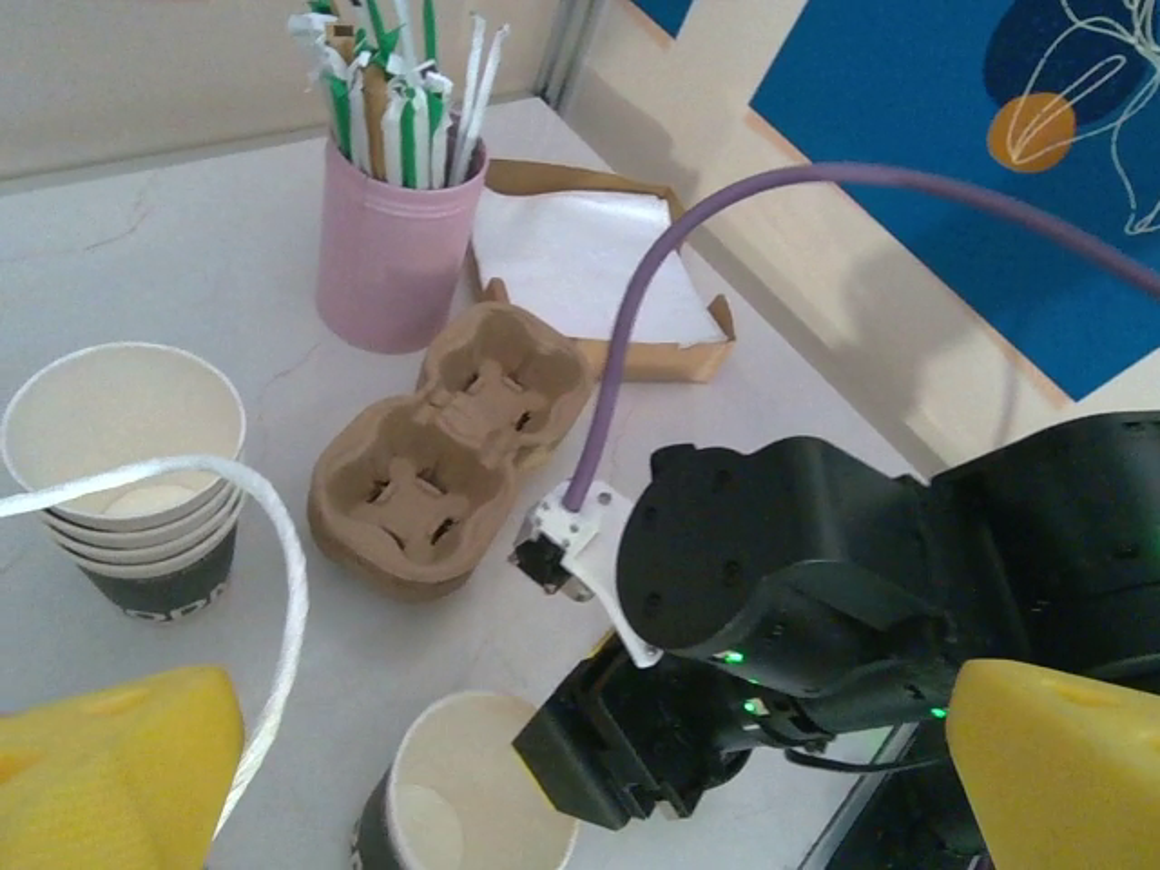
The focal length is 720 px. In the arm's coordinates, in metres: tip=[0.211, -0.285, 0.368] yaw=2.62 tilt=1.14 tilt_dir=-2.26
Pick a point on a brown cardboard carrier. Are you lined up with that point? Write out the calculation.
Brown cardboard carrier: at (417, 484)
Spot straight below the gripper: below the picture
Offset right in the picture ≈ -0.007 m
Offset up in the picture ≈ 0.220 m
Picture right, in the arm's axes = (cos(yaw), sin(yaw)) = (cos(2.62), sin(2.62)) = (-0.867, 0.498)
Picture up, in the arm's axes = (-sin(yaw), cos(yaw)) = (-0.498, -0.867)
Move = offset right × picture right + offset up × picture up = -0.007 × (-0.867, 0.498) + 0.220 × (-0.498, -0.867) = (-0.103, -0.194) m
Goal = tip + move = (0.211, -0.285) + (-0.103, -0.194) = (0.108, -0.479) m
Length of the move = √((-0.103)² + (-0.194)²) = 0.220 m
Lined up (within 0.02 m)? 0.220 ≥ 0.02, so no
